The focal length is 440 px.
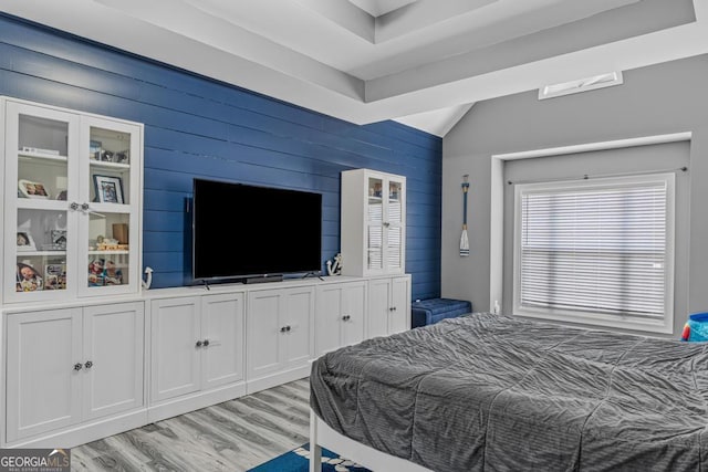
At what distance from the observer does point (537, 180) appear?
17.5ft

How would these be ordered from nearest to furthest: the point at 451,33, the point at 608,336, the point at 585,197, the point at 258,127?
the point at 608,336, the point at 451,33, the point at 258,127, the point at 585,197

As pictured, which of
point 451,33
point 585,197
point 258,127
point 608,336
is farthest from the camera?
point 585,197

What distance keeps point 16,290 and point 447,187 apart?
4.81m

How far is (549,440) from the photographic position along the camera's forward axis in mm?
1470

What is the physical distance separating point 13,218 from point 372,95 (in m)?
2.91

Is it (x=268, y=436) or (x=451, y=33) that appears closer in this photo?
(x=268, y=436)

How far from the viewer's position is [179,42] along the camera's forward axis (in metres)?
2.85

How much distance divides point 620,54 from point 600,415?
2.60 m

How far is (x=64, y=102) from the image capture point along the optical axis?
9.05 feet

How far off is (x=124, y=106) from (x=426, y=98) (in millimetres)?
2468

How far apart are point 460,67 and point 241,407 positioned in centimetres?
309

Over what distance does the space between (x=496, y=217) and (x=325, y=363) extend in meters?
3.97

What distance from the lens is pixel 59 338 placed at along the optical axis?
2.46 meters

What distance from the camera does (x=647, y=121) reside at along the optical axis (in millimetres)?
4328

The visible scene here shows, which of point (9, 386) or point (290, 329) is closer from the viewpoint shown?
point (9, 386)

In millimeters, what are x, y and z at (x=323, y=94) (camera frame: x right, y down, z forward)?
(-268, -1247, 3850)

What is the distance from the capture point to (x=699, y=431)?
4.42ft

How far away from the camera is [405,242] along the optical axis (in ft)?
16.9

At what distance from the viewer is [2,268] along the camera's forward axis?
234 centimetres

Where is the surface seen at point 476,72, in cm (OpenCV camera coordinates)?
(95, -127, 340)

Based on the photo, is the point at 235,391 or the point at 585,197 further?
the point at 585,197

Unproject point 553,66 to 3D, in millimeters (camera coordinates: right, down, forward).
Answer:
(1479, -1254, 3238)
